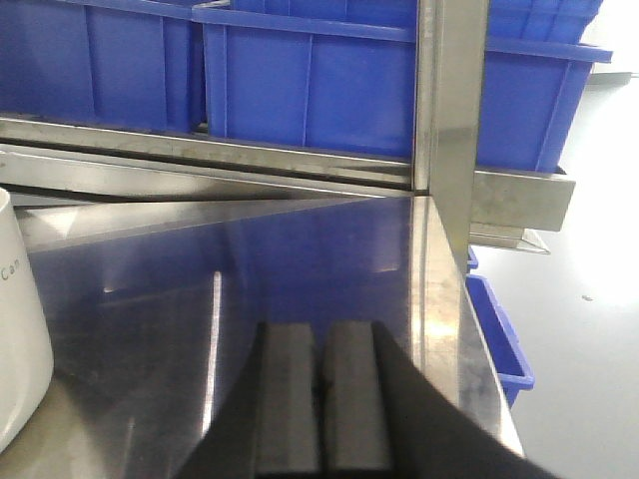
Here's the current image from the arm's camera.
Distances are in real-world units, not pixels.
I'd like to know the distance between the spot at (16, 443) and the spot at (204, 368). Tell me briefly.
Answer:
Best guess: 10.2 centimetres.
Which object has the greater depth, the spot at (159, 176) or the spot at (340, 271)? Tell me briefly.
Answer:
It would be the spot at (159, 176).
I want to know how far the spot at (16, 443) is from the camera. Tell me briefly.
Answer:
It's roughly 24.1 centimetres from the lens.
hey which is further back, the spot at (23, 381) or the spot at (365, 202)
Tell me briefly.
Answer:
That's the spot at (365, 202).
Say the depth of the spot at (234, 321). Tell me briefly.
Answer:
The spot at (234, 321) sits about 35.4 centimetres away.
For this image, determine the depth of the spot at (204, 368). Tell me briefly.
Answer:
Close to 30.6 centimetres.
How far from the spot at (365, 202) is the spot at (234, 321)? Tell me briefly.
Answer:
Somewhere around 22.7 centimetres.
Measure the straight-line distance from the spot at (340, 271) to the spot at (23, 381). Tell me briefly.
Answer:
It comes to 24.4 centimetres.
